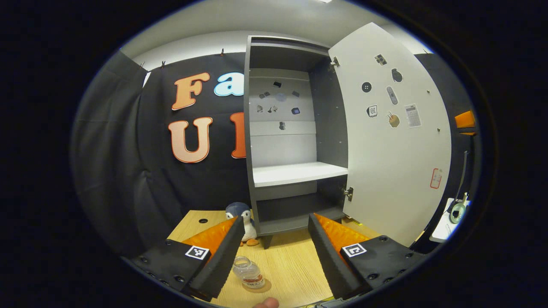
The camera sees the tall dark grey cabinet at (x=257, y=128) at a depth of 0.666 m.
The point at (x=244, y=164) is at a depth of 0.852 m.
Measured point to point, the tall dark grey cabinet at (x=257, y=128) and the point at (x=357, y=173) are 0.504 m apart.
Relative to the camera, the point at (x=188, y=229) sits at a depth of 0.534 m.
